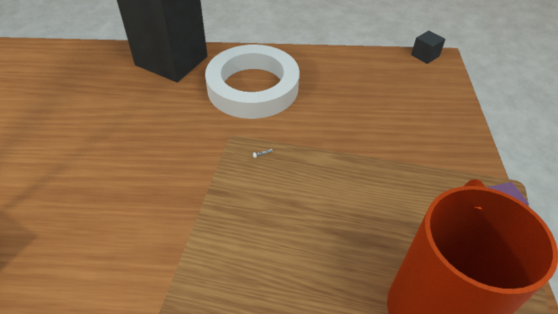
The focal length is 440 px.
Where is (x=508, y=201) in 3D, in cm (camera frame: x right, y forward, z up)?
(15.1, 29.5, -3.0)

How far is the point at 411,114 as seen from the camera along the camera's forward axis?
51.7 centimetres

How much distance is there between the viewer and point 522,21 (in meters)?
2.311

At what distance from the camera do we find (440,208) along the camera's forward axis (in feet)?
1.002

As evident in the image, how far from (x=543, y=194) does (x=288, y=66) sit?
4.558 feet

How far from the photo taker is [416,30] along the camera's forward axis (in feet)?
7.362

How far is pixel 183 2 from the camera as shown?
19.70 inches

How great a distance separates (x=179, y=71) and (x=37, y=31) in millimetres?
2069

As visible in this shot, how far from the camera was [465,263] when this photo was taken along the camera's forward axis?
0.357 m

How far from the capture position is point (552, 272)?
0.258 meters

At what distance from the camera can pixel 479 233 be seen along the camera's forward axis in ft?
1.076

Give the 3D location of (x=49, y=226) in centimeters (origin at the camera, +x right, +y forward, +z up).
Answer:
(-21.9, 40.4, -6.5)

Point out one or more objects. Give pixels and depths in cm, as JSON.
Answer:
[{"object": "mug", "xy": [482, 252], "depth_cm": 33.7}, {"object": "block", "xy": [427, 46], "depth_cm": 56.9}]
